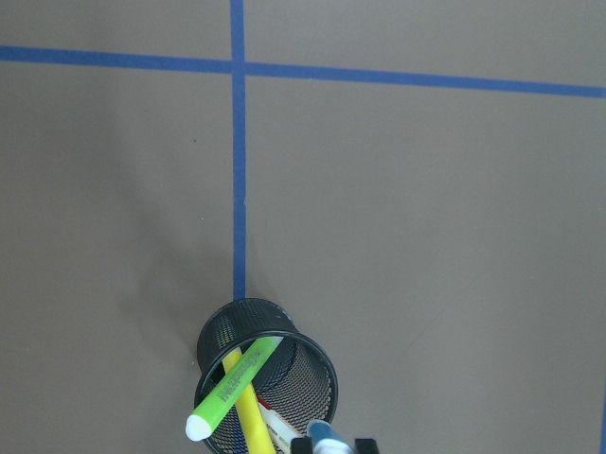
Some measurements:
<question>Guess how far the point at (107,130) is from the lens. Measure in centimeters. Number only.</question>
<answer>32.4</answer>
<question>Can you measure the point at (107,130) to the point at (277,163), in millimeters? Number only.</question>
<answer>130</answer>
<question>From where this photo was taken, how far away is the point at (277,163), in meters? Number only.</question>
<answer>0.358</answer>
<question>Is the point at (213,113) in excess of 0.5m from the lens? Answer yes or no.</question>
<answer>no</answer>
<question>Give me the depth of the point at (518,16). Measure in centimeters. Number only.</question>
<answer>40.0</answer>
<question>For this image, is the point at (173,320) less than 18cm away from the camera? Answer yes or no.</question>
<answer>no</answer>
